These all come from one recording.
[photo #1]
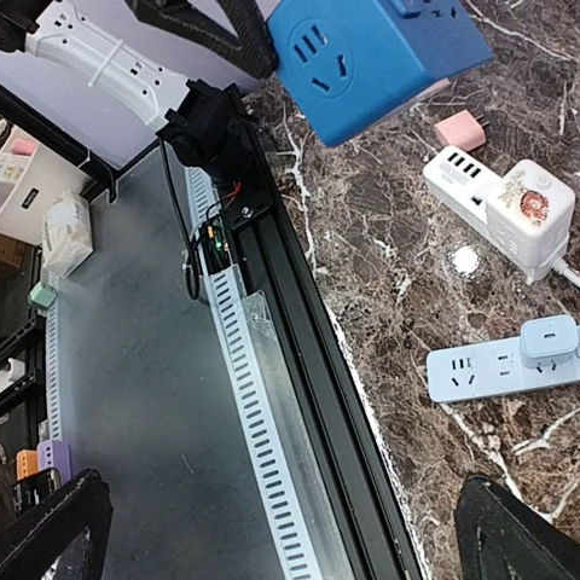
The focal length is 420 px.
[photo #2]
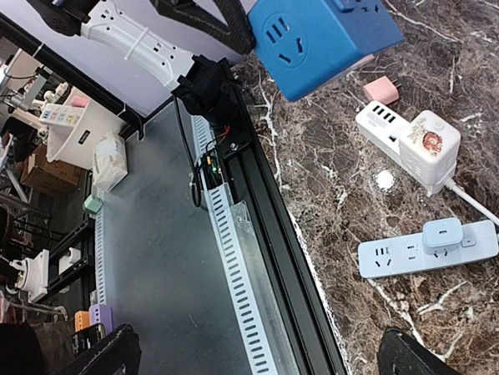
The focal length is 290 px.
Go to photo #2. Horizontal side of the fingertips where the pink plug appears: right
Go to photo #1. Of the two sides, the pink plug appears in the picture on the right.
